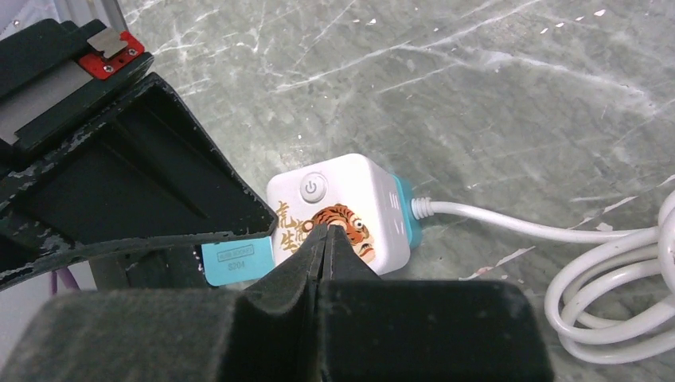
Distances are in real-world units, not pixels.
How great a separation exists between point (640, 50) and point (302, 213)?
0.697 feet

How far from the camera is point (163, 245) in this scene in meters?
0.125

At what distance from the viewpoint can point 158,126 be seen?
0.421ft

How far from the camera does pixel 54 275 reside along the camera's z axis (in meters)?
0.361

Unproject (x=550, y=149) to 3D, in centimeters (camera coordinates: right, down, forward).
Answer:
(12.5, -2.4, 20.7)

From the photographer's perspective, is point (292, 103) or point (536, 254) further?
point (292, 103)

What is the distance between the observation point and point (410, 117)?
0.242 meters

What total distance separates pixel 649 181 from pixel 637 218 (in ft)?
0.069

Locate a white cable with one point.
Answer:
(509, 219)

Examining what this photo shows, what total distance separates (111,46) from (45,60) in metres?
0.017

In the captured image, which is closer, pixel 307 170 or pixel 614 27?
pixel 307 170

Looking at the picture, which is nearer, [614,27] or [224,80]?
[614,27]

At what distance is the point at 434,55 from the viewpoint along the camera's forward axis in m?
0.240

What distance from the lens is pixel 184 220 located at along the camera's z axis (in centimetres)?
13.2

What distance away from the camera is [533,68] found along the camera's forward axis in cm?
21.5

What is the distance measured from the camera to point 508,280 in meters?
0.209

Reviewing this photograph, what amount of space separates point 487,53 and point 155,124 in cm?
20.3

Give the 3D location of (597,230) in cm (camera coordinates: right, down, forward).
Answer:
(14.4, 2.3, 19.5)
